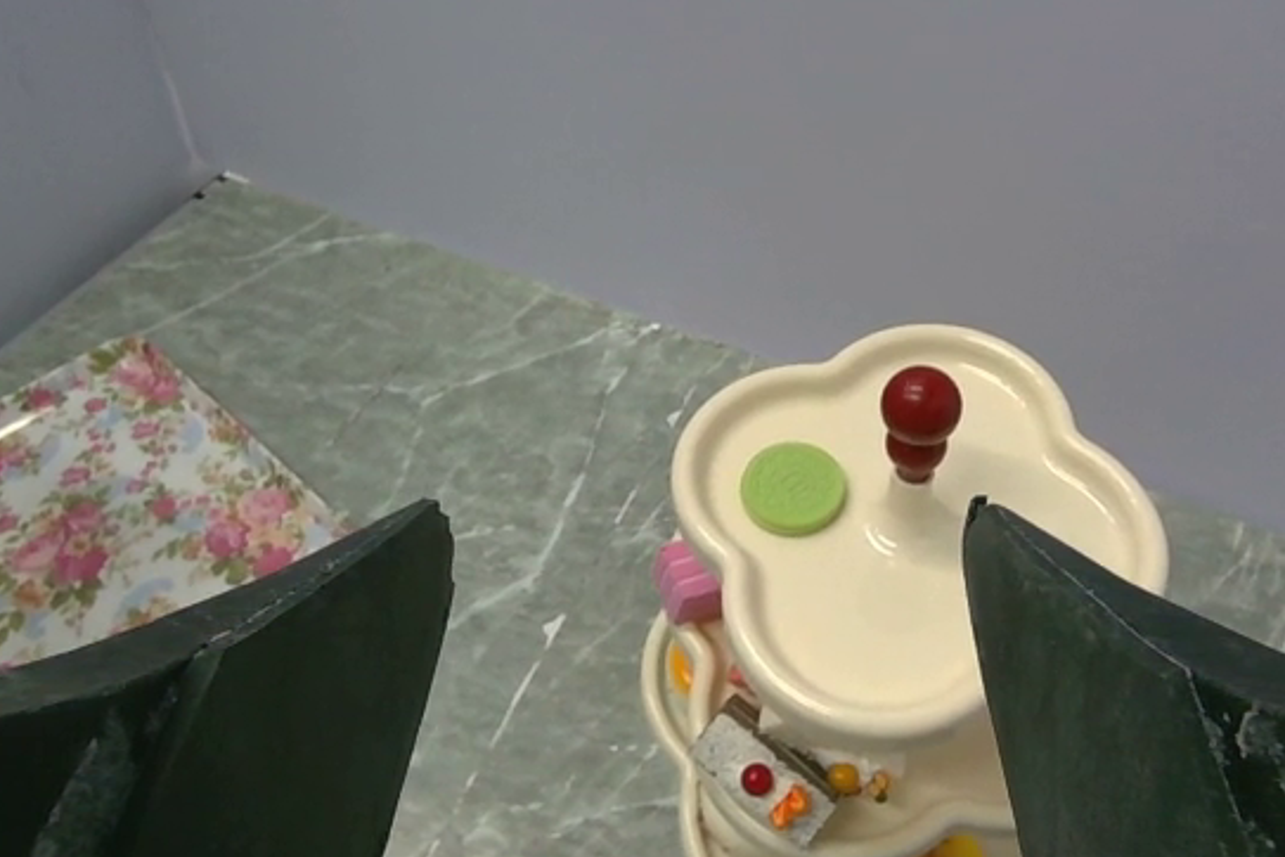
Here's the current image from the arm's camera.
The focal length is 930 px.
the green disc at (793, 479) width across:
1.7 in
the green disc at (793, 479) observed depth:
15.7 in
